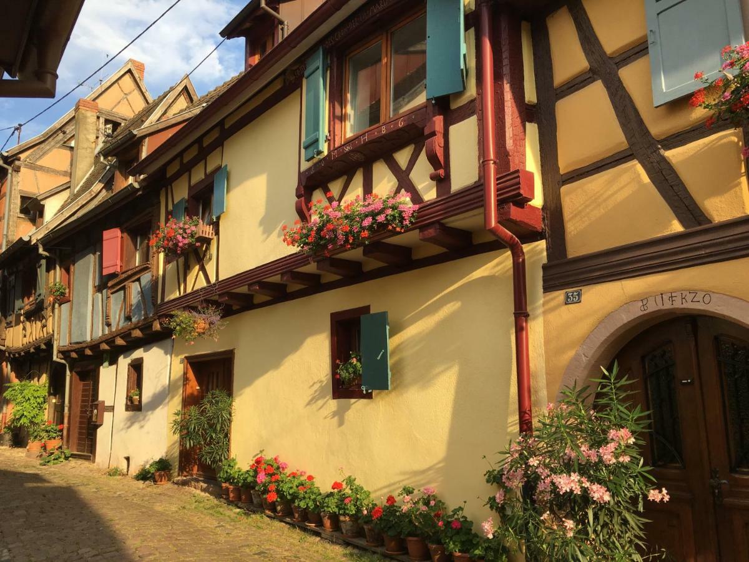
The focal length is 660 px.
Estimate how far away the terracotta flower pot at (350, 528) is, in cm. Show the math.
Endpoints: (349, 516), (349, 537)
Actual span ≈ 21.8 cm
Span in the image = 537 − 516 = 21 px
Depth = focal length × actual span ÷ span in the image = 660 × 21.8 ÷ 21 = 685.1 cm
